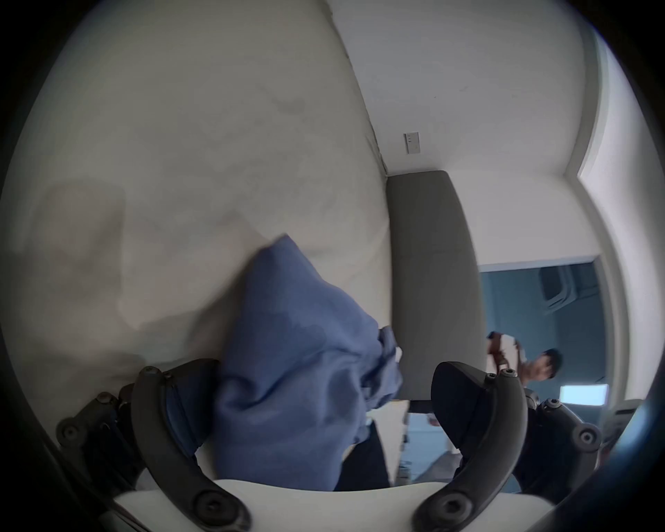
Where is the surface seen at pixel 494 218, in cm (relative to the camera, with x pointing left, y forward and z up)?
(-105.8, 98.8, 32.0)

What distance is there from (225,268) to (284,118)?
0.188 meters

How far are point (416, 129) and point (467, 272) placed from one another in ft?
3.197

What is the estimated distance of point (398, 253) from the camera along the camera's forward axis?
106.0cm

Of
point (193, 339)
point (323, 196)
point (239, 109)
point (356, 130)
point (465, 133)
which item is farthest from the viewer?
point (465, 133)

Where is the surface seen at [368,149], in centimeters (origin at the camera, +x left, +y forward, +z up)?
(-16.1, 77.7, 52.6)

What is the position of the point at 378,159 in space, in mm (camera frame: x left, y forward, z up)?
(-283, 1090, 666)

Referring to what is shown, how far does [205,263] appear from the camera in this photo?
0.111 m

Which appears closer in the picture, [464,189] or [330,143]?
[330,143]

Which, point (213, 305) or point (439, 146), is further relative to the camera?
point (439, 146)

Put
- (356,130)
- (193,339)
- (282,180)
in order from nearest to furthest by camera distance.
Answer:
(193,339) < (282,180) < (356,130)

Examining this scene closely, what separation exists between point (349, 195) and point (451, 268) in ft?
2.517

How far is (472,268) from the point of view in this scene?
865mm

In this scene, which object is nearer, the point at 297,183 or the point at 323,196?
the point at 297,183

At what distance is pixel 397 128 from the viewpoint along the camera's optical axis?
3.499 ft

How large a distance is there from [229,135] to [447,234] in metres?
1.150

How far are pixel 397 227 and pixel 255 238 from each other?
110.5 cm

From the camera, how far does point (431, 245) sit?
39.64 inches

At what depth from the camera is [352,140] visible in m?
0.492

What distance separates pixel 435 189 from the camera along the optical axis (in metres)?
1.169

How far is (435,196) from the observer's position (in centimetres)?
114.6

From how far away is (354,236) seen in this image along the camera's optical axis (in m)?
0.451

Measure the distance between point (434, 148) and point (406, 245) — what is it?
802mm
